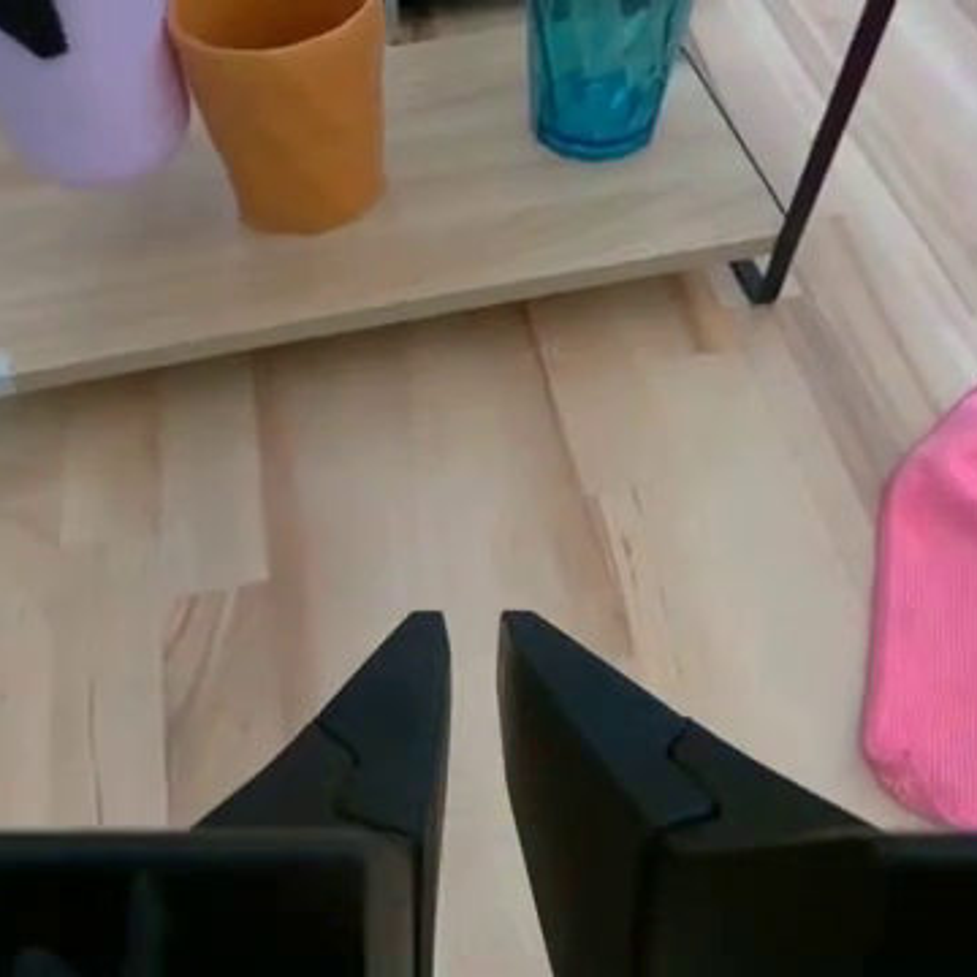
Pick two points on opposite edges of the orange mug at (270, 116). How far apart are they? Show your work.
Physical span ≈ 7.5 cm
Endpoints: (202, 116), (381, 116)
Span in the image = 381 - 202 = 179 px
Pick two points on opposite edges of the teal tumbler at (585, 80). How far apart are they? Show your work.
Physical span ≈ 6.0 cm
Endpoints: (530, 80), (666, 80)
Span in the image = 666 - 530 = 136 px
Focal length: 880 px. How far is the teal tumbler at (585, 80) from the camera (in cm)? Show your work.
Distance = focal length · physical span / span in the image = 880 · 6.0 / 136 = 38.8 cm
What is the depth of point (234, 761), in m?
0.33
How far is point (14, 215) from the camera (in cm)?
44.0
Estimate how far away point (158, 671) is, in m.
0.35
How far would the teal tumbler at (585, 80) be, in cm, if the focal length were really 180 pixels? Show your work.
Distance = focal length · physical span / span in the image = 180 · 6.0 / 136 = 7.9 cm
